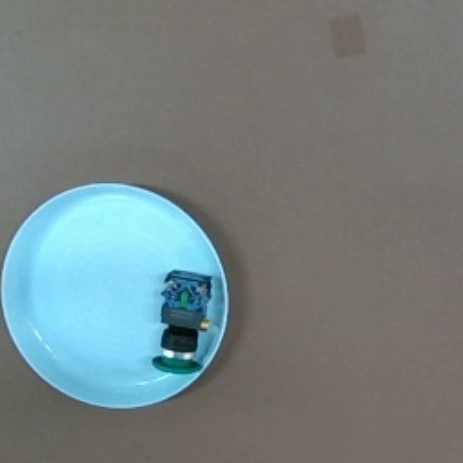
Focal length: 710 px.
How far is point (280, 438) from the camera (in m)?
0.59
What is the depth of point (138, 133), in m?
0.55
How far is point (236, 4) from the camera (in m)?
0.53
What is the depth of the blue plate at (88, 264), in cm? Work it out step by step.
True size ≈ 18.3 cm
Edge pixels: (38, 372), (192, 218)
Apparent size = sqrt((192 - 38)^2 + (372 - 218)^2) = 218 px
Depth = focal length * true size / apparent size = 710 * 18.3 / 218 = 59.6 cm
